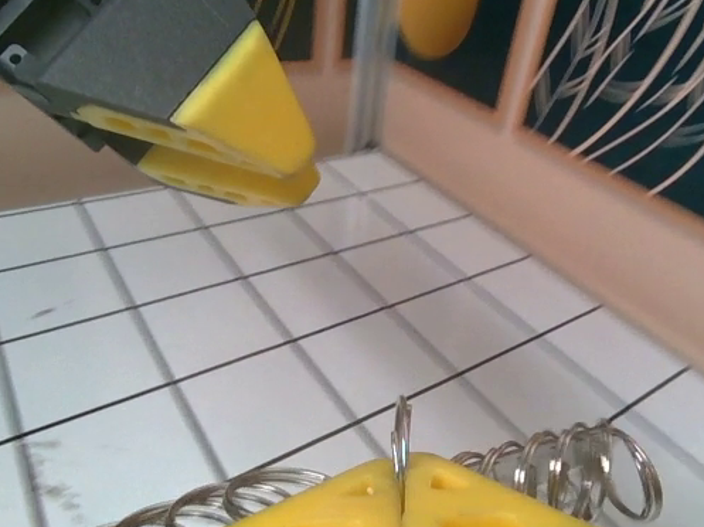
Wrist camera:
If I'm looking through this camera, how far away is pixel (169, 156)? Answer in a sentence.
In camera coordinates, pixel (169, 156) has a depth of 20.6 centimetres.
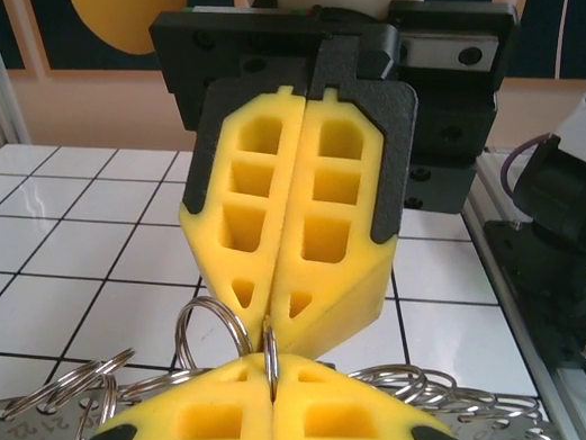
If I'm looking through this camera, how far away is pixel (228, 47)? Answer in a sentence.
In camera coordinates, pixel (228, 47) has a depth of 12.5 centimetres.
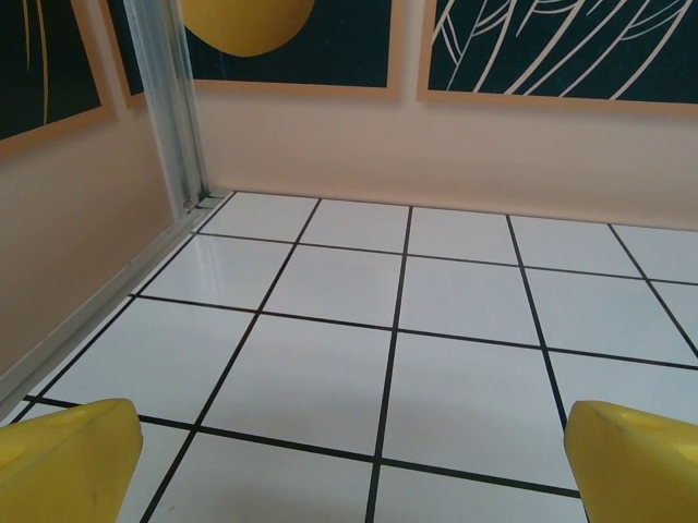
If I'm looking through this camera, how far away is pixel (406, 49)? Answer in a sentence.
In camera coordinates, pixel (406, 49) has a depth of 42.4 centimetres.
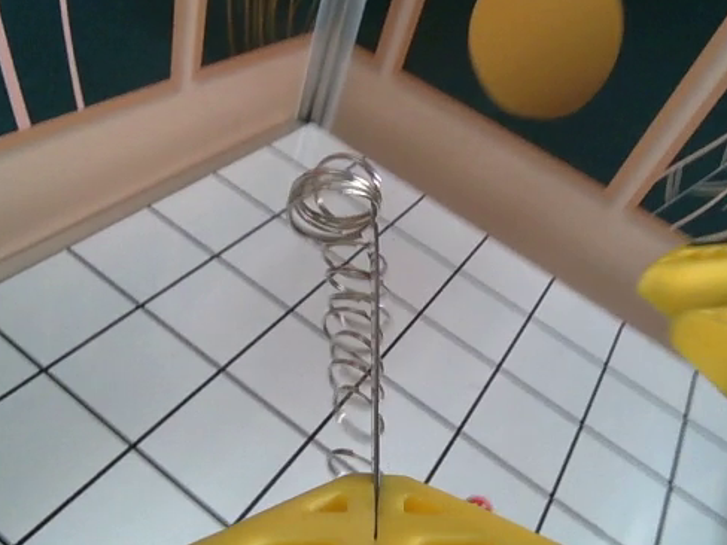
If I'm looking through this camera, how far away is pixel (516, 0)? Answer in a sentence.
In camera coordinates, pixel (516, 0) has a depth of 68.0 centimetres.
